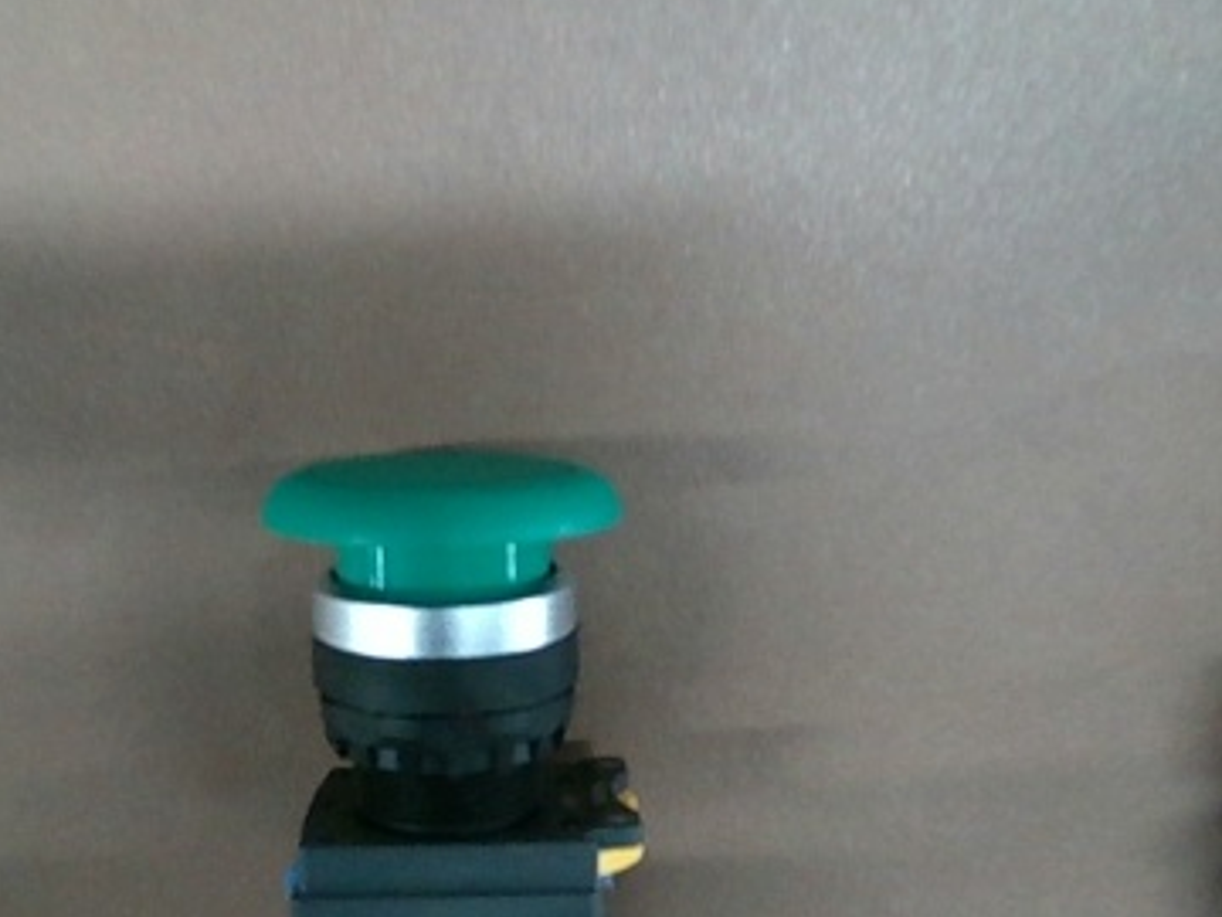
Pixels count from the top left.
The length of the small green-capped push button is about 3.7 centimeters.
